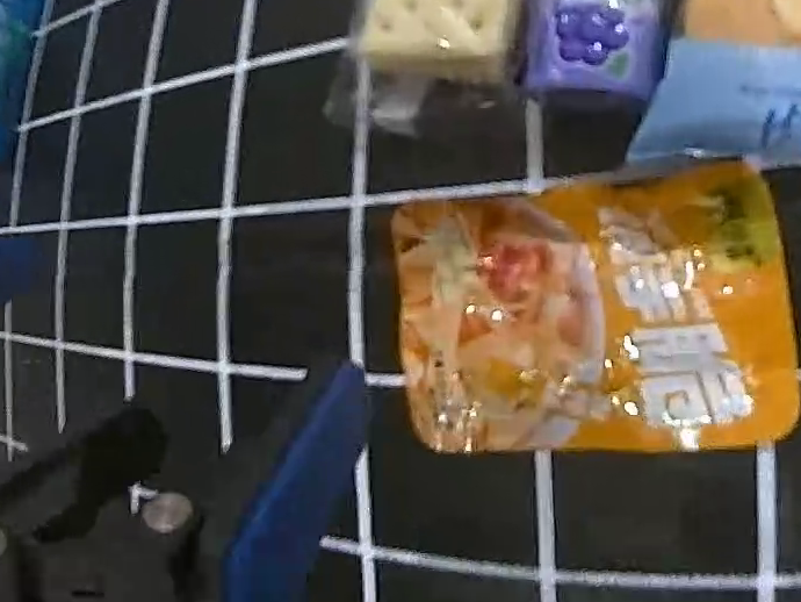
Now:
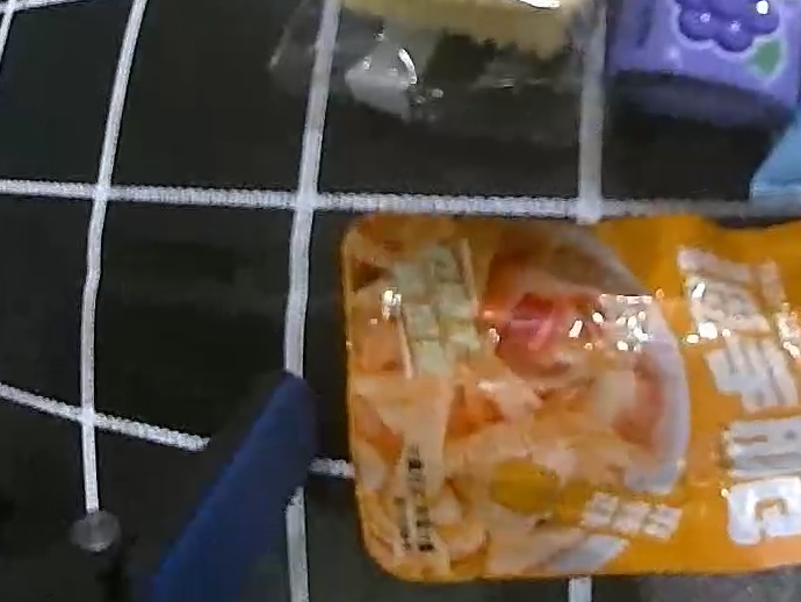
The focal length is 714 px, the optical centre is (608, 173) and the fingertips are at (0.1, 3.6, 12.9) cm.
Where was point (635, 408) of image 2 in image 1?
[569, 319]
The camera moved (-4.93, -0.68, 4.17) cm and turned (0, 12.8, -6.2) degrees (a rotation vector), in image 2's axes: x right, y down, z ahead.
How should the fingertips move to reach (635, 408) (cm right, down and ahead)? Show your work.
Match in image 1: (569, 319)
Lens distortion: small
Without the rotation = (569, 319) rotated by (0, -12.8, 6.2) degrees = (388, 311)
Disparity in x = 388 - 635 = -247 px
Pixels from centre = 388 - 608 = -220 px
Depth = (focal length · move right - pixels from centre · move ahead) / disparity = (714 · (-4.93) - (-220) · 4.17) / (-247) = (-3520.02 - (-917.4)) / (-247) = -2602.62 / (-247) = 10.5 cm
Right of the camera = (x - centre x) · depth / focal length = (635 - 608) · 10.5 / 714 = 0.4 cm
Down from the camera = (y - centre y) · depth / focal length = (408 - 173) · 10.5 / 714 = 3.5 cm
From the fingertips = (right, down, depth) - fingertips = (0.4, 3.5, 10.5) - (0.1, 3.6, 12.9) = (0.3, -0.1, -2.4) cm
Would the fingertips close on that exact spot? yes
